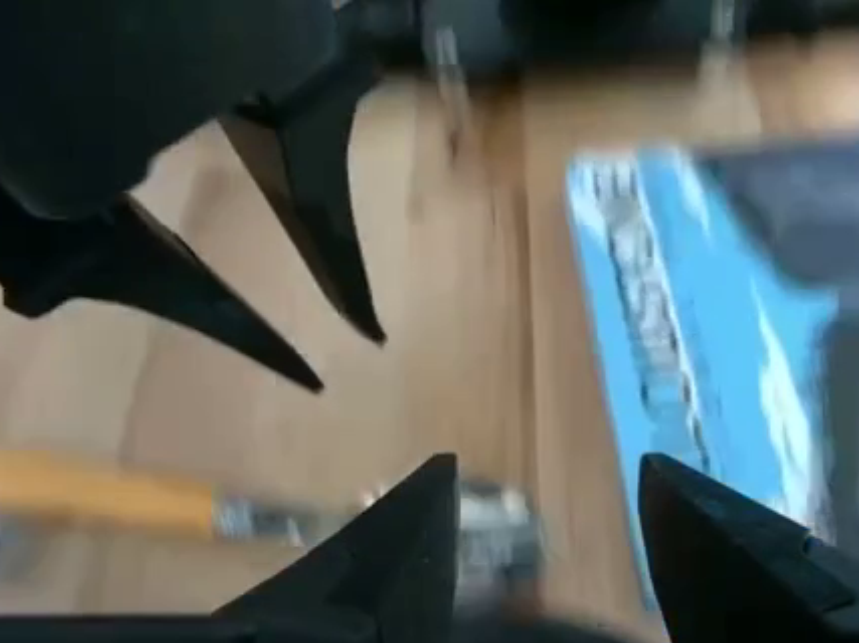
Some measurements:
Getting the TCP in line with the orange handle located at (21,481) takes 6.6 inches to the left and 2.1 inches down.
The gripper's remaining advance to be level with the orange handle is 3.5 inches.
